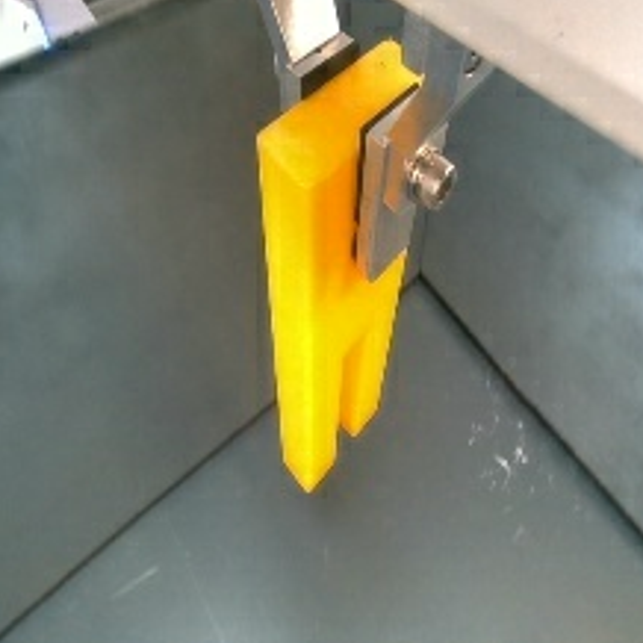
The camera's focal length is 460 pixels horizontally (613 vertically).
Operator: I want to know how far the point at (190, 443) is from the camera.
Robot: 32.1 cm
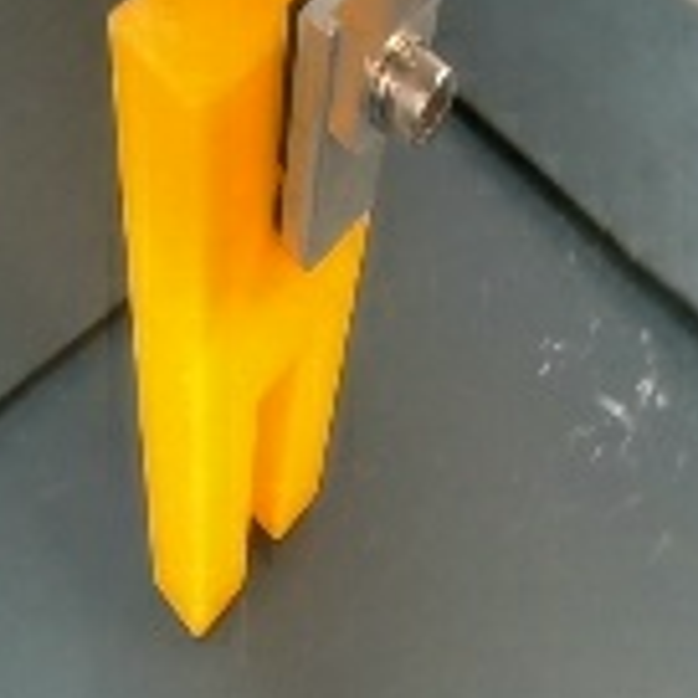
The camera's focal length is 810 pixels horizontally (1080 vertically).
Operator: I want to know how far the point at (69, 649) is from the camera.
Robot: 22.7 cm
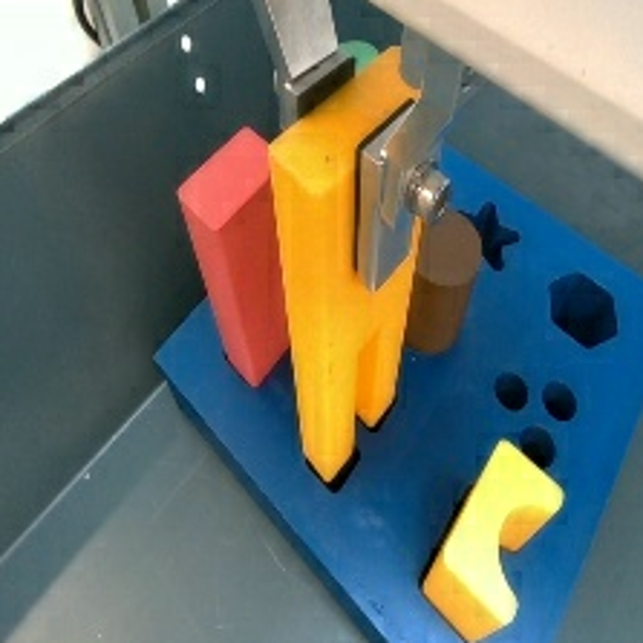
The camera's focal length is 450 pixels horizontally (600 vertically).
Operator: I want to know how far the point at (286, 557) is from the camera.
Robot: 26.6 cm
